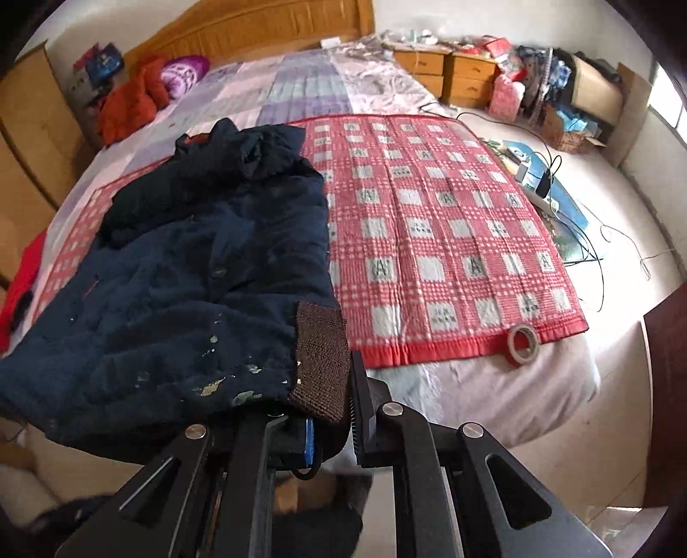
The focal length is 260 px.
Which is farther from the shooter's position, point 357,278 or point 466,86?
point 466,86

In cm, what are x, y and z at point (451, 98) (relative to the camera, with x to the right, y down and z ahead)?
(90.7, -151.0, 153.1)

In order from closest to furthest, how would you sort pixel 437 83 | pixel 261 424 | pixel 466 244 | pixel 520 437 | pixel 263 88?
1. pixel 261 424
2. pixel 520 437
3. pixel 466 244
4. pixel 263 88
5. pixel 437 83

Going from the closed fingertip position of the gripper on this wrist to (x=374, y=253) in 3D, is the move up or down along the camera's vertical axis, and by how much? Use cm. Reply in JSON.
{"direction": "up", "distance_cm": 8.6}

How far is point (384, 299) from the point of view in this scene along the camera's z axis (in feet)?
1.130

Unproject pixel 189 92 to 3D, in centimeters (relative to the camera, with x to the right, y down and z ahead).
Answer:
(-101.8, -133.9, 119.2)

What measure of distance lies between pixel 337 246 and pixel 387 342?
165mm

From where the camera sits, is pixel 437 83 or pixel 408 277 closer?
pixel 408 277

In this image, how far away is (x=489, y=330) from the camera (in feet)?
1.025

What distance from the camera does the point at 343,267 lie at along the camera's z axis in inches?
14.74

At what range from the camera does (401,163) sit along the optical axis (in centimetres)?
49.8

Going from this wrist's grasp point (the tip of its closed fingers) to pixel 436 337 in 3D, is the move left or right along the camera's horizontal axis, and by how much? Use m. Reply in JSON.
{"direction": "right", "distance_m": 0.126}

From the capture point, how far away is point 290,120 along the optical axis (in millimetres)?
701

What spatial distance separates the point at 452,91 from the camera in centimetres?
146.7

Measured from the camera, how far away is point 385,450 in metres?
0.063

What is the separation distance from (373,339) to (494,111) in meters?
2.341

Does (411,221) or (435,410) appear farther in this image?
(411,221)

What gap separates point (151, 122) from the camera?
102.0 centimetres

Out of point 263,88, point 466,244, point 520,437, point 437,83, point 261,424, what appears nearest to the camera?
point 261,424

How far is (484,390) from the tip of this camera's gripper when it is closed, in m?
0.260

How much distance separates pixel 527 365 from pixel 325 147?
595 millimetres

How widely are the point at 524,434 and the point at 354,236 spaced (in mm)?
395

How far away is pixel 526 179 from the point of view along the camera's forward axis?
61.2cm

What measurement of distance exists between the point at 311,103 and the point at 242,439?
0.991 m

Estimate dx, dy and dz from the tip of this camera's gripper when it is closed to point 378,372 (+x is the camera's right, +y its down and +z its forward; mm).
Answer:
(49, 67, 174)

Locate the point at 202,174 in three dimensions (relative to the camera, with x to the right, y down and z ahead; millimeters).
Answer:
(-231, -193, 372)

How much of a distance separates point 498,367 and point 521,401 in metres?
0.065
